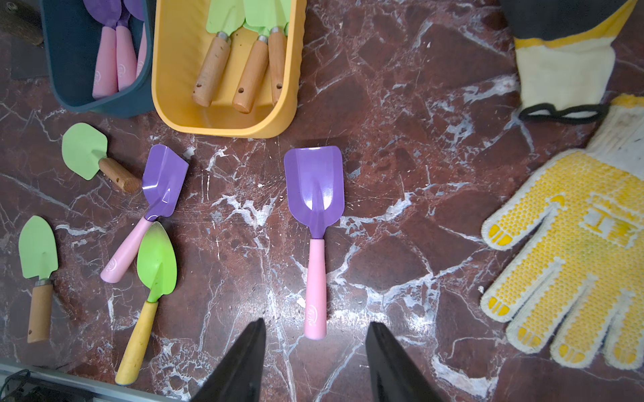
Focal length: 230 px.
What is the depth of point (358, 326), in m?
0.270
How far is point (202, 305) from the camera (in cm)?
32.1
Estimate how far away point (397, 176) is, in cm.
25.8
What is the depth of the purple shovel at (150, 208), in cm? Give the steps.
Physical size ≈ 18.0 cm
Edges: (125, 270), (173, 152)
Size in pixels = sqrt((173 - 125)^2 + (270 - 152)^2) = 127 px
Depth = focal length * physical size / size in pixels = 230 * 18.0 / 127 = 32.6 cm
